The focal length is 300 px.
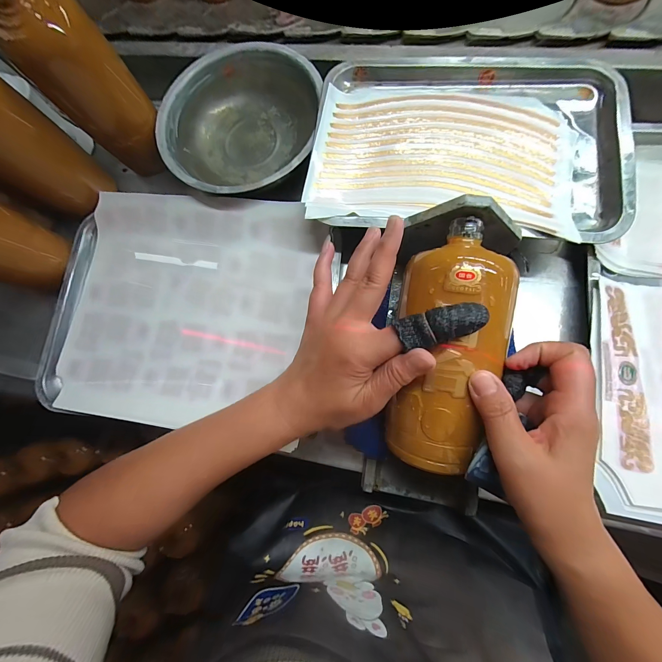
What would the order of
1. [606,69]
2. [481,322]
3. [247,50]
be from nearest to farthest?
[481,322] < [606,69] < [247,50]

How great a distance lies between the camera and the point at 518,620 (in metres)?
0.187

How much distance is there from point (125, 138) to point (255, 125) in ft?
0.532

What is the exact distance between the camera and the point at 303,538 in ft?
0.944

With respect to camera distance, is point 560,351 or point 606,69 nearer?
point 560,351

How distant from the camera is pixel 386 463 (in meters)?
0.295

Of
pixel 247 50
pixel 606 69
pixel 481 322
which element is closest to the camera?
pixel 481 322

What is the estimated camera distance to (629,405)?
27.5 centimetres

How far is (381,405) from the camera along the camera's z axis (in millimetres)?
214

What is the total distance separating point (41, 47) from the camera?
0.904 feet

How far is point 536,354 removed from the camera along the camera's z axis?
0.663 feet

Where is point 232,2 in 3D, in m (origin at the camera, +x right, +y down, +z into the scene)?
(-0.143, -0.475, 0.428)

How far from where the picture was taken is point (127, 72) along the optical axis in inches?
13.25

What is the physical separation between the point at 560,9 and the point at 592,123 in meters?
0.175

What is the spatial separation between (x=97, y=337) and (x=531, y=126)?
54.5cm

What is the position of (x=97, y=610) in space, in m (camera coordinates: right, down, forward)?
(-0.158, 0.190, 0.201)

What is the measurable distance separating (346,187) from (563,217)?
0.210 m

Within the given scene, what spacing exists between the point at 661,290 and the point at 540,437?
0.264m

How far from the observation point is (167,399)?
1.097 ft

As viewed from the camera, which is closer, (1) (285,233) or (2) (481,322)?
(2) (481,322)

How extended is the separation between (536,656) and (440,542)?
9.1cm

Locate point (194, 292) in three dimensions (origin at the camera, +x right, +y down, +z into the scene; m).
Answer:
(-0.166, -0.047, 0.362)

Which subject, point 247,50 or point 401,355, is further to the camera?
point 247,50
